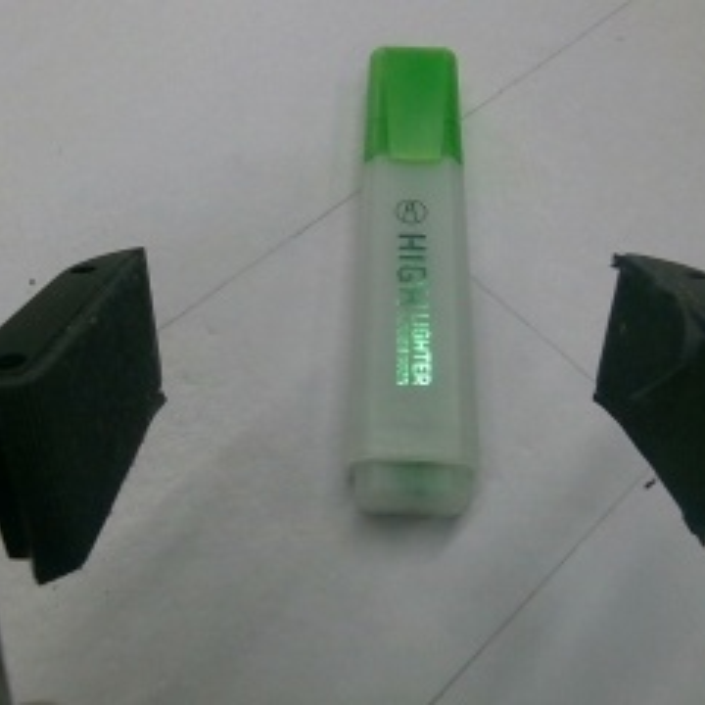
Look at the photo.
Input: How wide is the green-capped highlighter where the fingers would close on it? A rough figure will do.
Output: 23 millimetres
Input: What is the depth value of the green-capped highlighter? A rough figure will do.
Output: 123 millimetres
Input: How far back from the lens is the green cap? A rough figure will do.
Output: 163 millimetres
